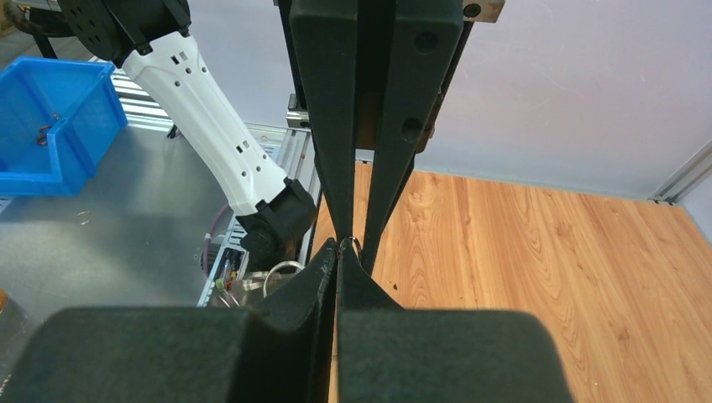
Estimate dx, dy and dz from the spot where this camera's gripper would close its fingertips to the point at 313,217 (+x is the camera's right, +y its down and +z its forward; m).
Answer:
(-0.044, 0.004, 0.310)

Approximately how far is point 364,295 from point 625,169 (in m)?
0.855

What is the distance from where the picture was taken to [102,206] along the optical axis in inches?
22.28

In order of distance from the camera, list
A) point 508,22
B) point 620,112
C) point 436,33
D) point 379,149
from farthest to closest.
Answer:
point 620,112 → point 508,22 → point 379,149 → point 436,33

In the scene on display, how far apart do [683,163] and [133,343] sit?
37.77 inches

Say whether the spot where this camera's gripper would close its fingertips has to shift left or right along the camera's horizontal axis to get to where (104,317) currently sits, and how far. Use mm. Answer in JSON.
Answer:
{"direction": "left", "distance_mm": 17}

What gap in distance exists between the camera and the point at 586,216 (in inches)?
26.25

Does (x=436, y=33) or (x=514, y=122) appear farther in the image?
(x=514, y=122)

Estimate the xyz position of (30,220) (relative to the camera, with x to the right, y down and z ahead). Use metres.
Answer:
(-0.483, 0.031, 0.536)

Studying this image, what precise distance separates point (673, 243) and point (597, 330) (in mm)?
283

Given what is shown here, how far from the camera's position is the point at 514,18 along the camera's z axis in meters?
0.548

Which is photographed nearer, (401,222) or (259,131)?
(401,222)

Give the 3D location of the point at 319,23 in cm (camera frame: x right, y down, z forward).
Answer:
(-1.0, -5.4, 11.0)

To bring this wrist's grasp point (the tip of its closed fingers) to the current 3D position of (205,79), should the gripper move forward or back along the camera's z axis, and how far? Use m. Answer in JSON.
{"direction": "forward", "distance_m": 0.223}

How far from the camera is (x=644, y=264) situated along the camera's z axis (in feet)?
1.987

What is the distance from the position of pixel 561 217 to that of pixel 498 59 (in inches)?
12.10

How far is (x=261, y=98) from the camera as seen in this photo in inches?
27.23

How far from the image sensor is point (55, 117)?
682 millimetres

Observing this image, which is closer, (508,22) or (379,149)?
(379,149)

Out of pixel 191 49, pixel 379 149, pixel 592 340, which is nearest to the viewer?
pixel 379 149

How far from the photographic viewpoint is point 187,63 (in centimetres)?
35.7

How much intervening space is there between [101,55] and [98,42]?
1.5 centimetres

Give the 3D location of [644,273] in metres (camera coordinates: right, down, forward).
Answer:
(0.484, 0.123, 0.593)

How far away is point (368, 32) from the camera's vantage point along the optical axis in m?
0.125

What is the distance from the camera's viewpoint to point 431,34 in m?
0.110

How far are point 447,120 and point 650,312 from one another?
445 mm

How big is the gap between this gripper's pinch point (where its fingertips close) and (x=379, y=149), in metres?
0.043
